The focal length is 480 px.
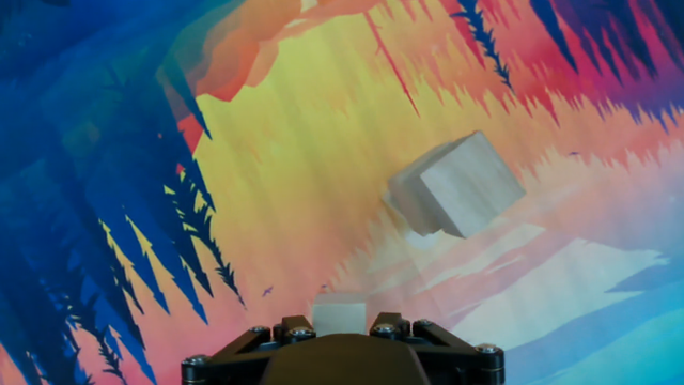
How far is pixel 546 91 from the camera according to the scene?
0.303 metres

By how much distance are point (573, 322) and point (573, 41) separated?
0.177 metres

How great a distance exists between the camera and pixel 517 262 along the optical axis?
30.4cm

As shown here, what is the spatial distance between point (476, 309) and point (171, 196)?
0.660 ft

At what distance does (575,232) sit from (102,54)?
311 millimetres

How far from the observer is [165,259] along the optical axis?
29.5 cm

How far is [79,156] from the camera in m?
0.292

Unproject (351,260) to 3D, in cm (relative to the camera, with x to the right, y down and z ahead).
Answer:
(0.3, 3.8, 30.0)

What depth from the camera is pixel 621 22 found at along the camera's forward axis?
305 mm

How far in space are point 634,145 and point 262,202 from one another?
237 millimetres

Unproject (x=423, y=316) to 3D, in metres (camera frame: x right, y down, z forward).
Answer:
(0.049, 0.073, 0.302)

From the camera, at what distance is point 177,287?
29.6 centimetres

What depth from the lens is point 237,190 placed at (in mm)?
296

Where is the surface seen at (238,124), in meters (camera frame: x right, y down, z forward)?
(-0.066, -0.046, 0.296)

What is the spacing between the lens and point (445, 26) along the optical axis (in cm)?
30.1

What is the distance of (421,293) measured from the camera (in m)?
0.302

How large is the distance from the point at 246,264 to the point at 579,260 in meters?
0.209

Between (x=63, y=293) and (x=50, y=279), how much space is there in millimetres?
11
